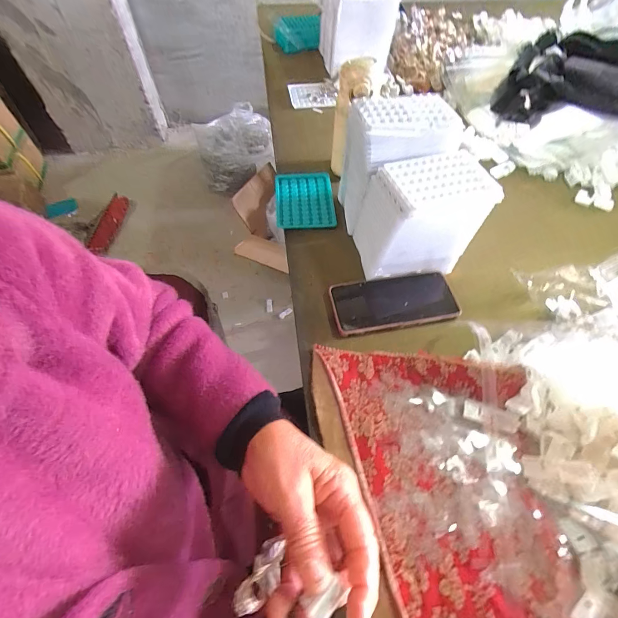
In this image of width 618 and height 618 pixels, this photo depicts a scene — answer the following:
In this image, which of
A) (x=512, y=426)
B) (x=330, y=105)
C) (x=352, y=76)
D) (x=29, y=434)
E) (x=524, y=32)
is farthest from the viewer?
(x=524, y=32)

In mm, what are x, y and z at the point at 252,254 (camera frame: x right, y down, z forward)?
(-192, -186, 1156)

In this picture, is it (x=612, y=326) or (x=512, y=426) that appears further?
(x=612, y=326)

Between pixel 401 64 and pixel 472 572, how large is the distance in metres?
0.96

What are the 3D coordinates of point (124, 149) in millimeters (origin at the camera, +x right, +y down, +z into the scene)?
(-957, -828, 1764)

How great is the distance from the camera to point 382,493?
33.6 centimetres

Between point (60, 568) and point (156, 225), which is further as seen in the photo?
point (156, 225)

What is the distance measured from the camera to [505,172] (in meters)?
0.62

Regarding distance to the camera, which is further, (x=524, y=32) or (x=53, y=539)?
(x=524, y=32)

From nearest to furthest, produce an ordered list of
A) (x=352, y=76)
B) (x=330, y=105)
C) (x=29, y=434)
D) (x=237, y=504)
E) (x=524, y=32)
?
(x=29, y=434) < (x=237, y=504) < (x=352, y=76) < (x=330, y=105) < (x=524, y=32)

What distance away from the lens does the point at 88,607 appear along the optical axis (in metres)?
0.19

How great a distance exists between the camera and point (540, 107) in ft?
2.35

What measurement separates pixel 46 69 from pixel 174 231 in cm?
90.4

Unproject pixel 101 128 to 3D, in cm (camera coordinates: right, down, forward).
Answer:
(-103.1, -89.8, 169.2)

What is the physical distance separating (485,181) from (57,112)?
2.00 m

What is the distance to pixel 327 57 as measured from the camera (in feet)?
2.62

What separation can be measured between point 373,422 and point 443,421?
3.02 inches

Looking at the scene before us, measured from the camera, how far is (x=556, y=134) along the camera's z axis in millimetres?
700

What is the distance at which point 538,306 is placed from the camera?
46.4 cm

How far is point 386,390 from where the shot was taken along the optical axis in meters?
0.39

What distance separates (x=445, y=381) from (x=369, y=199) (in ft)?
0.83

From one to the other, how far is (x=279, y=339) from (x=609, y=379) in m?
1.01

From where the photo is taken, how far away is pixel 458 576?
0.996 feet
